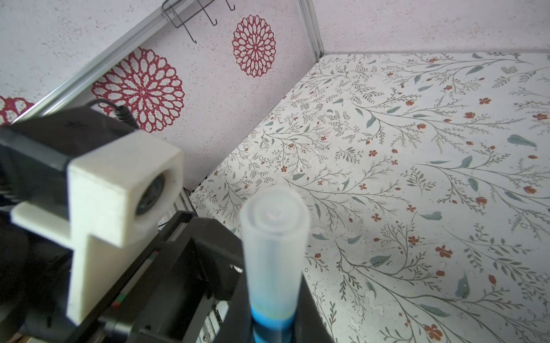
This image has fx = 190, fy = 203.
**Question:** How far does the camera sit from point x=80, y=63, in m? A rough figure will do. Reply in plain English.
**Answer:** Point x=80, y=63 sits 0.43 meters from the camera.

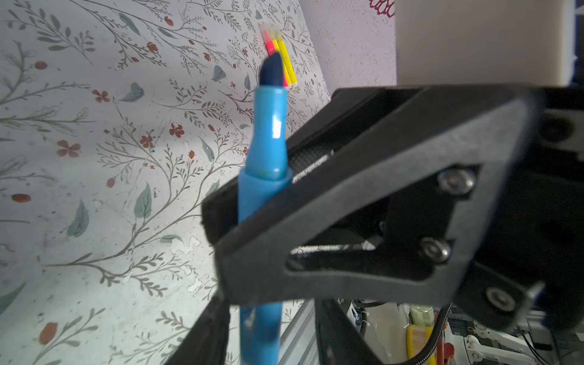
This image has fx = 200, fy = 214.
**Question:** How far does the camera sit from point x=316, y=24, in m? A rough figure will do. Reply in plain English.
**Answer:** Point x=316, y=24 sits 0.69 meters from the camera.

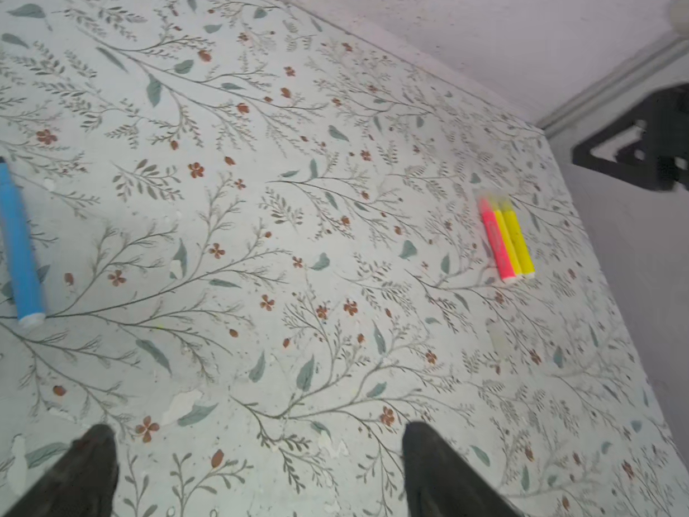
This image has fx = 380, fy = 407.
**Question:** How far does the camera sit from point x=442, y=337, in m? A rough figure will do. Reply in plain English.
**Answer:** Point x=442, y=337 sits 0.45 meters from the camera.

